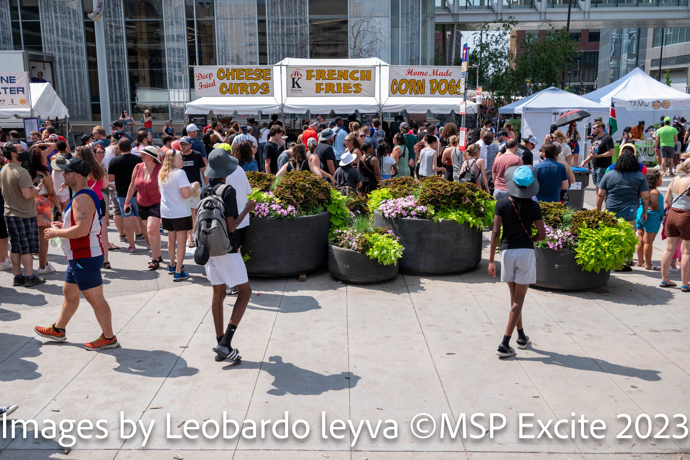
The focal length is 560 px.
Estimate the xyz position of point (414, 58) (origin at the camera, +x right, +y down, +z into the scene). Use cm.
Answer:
(340, -838, 2742)

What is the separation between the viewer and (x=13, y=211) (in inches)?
299

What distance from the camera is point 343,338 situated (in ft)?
19.3

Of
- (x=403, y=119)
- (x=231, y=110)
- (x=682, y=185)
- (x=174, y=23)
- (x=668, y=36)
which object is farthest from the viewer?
(x=668, y=36)

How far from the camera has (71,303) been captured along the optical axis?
5586 mm

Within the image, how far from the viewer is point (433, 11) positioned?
92.6 ft

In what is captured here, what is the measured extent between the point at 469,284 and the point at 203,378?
4.06 metres

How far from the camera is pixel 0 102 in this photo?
15289mm

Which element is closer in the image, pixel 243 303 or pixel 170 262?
pixel 243 303

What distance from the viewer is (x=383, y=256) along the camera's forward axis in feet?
24.2

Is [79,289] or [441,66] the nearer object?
[79,289]

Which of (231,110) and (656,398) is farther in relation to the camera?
(231,110)

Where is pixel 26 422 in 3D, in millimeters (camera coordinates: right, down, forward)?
(-2426, 1471, 4285)

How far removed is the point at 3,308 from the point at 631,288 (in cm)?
804

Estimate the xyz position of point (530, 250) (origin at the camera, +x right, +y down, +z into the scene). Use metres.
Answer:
(1.79, 0.20, 5.40)

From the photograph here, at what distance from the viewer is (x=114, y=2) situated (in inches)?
1054

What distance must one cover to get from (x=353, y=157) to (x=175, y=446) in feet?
20.3

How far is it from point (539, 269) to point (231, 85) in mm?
11884

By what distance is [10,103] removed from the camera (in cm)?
1531

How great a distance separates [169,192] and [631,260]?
21.2ft

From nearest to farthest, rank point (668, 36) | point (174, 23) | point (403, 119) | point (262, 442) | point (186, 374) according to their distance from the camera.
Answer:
1. point (262, 442)
2. point (186, 374)
3. point (403, 119)
4. point (174, 23)
5. point (668, 36)

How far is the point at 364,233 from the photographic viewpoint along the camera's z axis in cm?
772

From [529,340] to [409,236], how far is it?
8.32 feet
